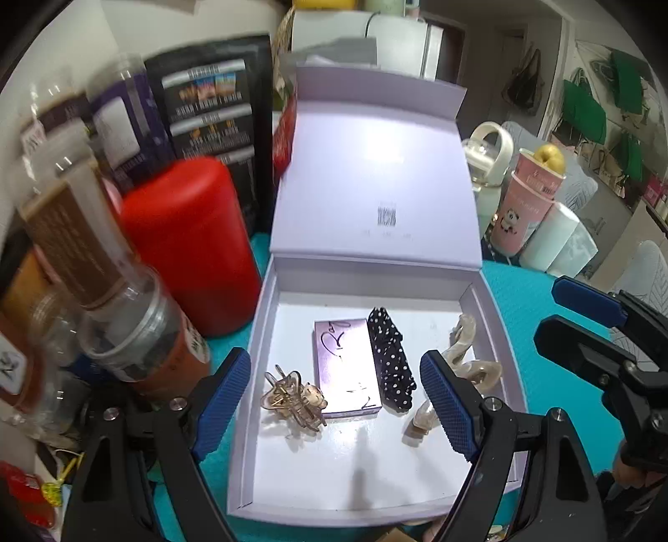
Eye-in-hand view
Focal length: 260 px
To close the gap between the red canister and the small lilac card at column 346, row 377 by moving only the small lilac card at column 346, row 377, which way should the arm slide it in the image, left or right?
left
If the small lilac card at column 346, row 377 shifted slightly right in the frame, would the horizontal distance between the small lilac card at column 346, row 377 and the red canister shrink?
no
